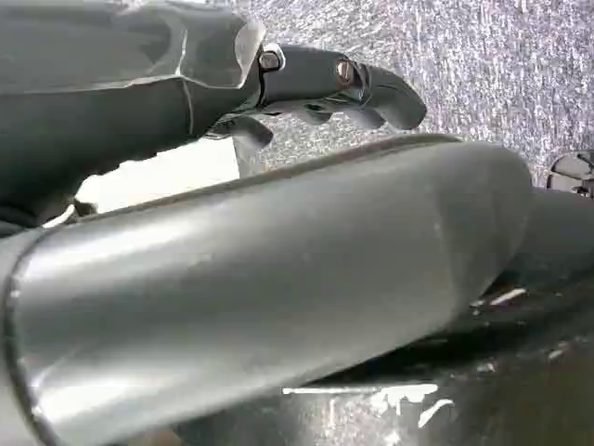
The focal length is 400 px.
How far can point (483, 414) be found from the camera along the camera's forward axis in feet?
0.149

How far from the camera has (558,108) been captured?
0.540 metres

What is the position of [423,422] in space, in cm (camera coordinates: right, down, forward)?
(1.5, 2.3, 4.6)

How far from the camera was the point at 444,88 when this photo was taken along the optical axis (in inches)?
26.16

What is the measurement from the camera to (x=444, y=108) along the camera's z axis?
0.675 metres

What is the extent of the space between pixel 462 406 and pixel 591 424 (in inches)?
0.75

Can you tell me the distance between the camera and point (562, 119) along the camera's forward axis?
1.771 feet

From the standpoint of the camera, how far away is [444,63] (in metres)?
0.652

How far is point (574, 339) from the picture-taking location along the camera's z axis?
4.6 centimetres

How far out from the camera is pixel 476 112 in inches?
24.99

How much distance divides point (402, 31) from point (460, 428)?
75.4 centimetres

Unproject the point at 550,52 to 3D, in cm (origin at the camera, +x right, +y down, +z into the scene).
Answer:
(34.5, -23.1, 53.0)

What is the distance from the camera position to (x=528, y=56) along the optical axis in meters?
0.552

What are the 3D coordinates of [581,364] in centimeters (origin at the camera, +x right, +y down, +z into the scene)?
(3.4, 1.7, 4.7)
